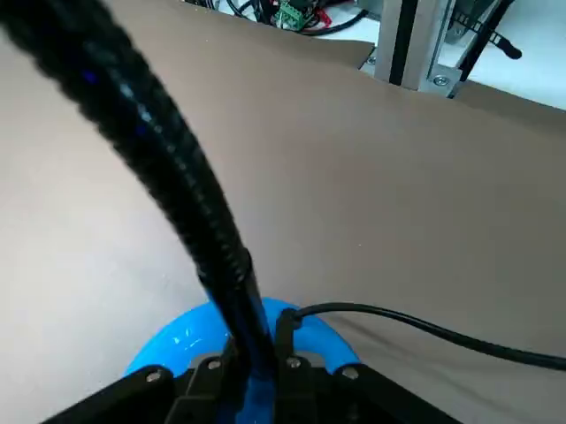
> How far must I translate sideways so my jaws align with the black gooseneck stem located at <190, 185> in cm?
0.6 left
> Where along the depth axis is the black gooseneck stem located at <190, 185>, counting from the camera in cm? Just the number.
5.3
> How far is the black gooseneck stem located at <190, 185> displaced vertically from the end effector's aim, in the end effector frame in cm?
7.0 up
